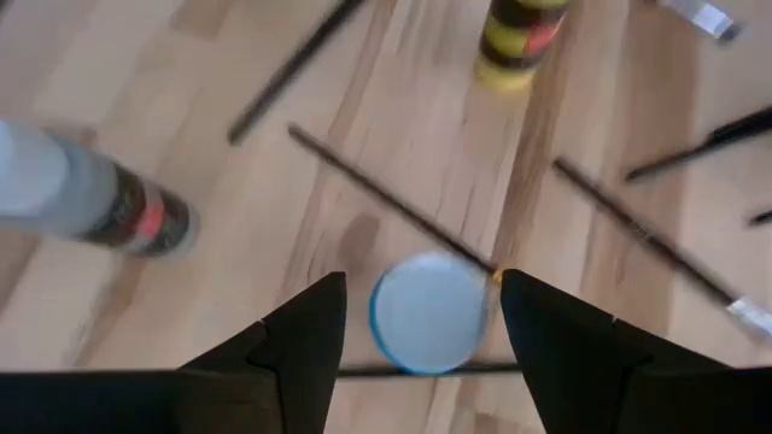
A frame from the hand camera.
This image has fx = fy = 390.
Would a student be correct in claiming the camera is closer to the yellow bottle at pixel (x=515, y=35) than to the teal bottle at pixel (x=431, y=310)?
No
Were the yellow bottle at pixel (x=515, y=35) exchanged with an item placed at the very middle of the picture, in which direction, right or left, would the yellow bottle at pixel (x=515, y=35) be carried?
Left
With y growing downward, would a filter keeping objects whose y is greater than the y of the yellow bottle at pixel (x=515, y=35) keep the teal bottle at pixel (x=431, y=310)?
Yes
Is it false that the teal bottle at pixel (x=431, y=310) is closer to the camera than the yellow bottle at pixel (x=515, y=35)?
No
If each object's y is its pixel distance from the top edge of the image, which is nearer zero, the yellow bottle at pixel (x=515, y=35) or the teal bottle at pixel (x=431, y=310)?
The yellow bottle
